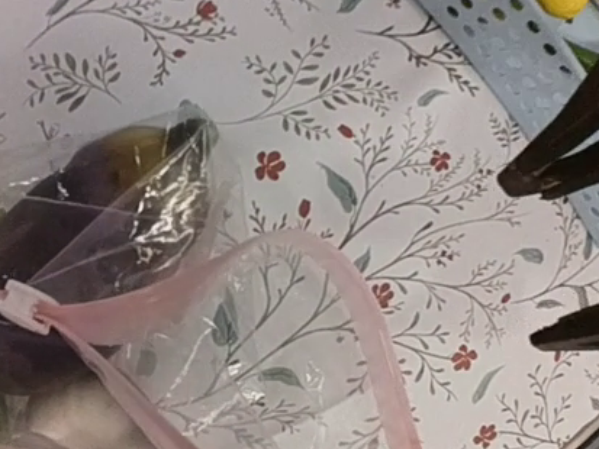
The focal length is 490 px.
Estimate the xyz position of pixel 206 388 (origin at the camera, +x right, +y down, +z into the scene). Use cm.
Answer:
(-4.8, 8.7, 24.8)

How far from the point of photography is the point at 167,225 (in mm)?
140

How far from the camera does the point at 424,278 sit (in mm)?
284

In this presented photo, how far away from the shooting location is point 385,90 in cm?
27.9

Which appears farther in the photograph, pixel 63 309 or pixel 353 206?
pixel 353 206

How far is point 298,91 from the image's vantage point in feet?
0.866

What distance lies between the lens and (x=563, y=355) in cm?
31.8

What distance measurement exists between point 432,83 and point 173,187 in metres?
0.204

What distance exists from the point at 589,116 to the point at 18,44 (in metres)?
0.261

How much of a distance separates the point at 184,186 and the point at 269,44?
5.82 inches

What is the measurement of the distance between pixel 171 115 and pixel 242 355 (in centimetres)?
13.1

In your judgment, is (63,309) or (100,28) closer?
(63,309)

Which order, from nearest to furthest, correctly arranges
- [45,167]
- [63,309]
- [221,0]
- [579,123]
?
[63,309] → [579,123] → [45,167] → [221,0]

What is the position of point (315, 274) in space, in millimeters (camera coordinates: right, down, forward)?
(9, 27, 266)

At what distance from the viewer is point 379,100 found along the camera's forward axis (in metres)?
0.277

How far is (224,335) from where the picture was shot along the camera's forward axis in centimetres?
25.1

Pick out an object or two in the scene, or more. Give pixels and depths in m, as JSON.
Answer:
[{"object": "dark purple eggplant", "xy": [45, 262], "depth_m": 0.128}]

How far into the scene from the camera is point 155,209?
138 millimetres
